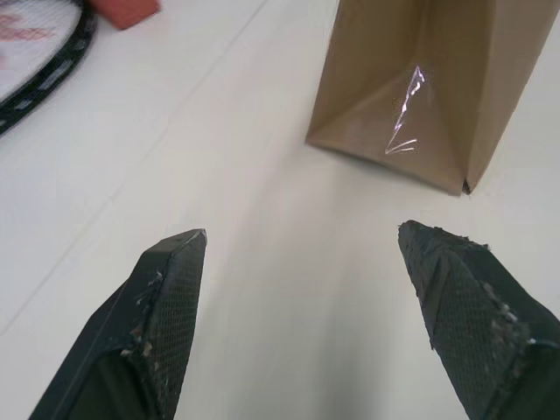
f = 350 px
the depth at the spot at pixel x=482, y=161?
~19 centimetres

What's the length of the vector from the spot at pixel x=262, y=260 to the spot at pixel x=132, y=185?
~12 centimetres

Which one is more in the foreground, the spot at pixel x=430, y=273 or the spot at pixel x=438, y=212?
The spot at pixel x=430, y=273

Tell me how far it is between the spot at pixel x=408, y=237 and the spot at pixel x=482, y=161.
~12 centimetres

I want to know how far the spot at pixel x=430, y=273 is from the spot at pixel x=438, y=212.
~13 centimetres

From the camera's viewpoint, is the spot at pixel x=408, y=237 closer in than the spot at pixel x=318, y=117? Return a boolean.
True

